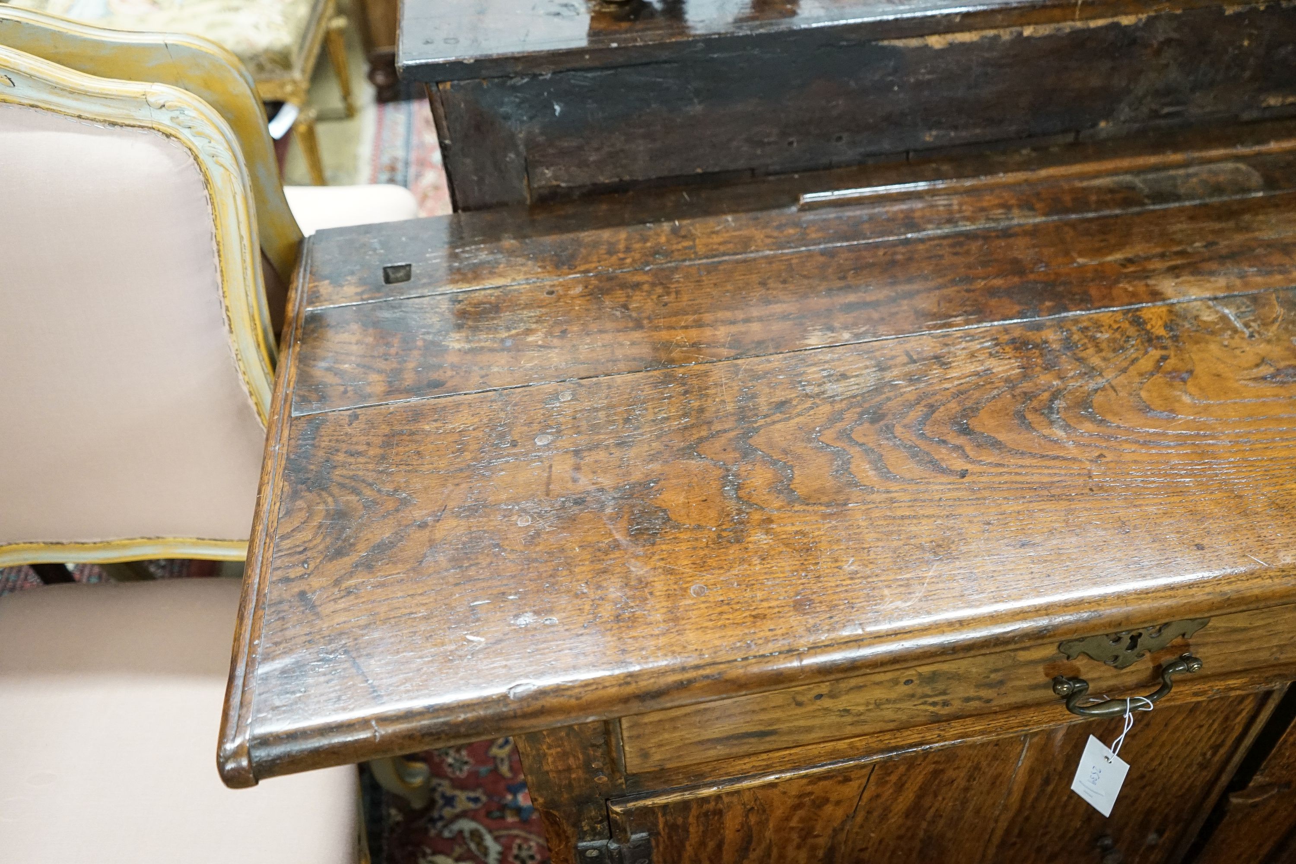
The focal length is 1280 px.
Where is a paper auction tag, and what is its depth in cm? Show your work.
Pixel: (1099, 776)
Endpoints: (1097, 738), (1103, 815)
Apparent size = sqrt((1103 - 1097)**2 + (815 - 738)**2) = 77 px
Physical size ~ 5.1 cm
Distance = focal length * physical size / apparent size = 1280 * 5.1 / 77 = 84.8 cm
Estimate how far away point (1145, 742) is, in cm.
87.5
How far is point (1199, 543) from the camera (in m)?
0.716
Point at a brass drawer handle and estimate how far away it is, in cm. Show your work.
Pixel: (1119, 705)
Endpoints: (1067, 702), (1200, 667)
Apparent size = sqrt((1200 - 1067)**2 + (702 - 667)**2) = 138 px
Physical size ~ 8.4 cm
Distance = focal length * physical size / apparent size = 1280 * 8.4 / 138 = 77.9 cm
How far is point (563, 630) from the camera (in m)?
0.694
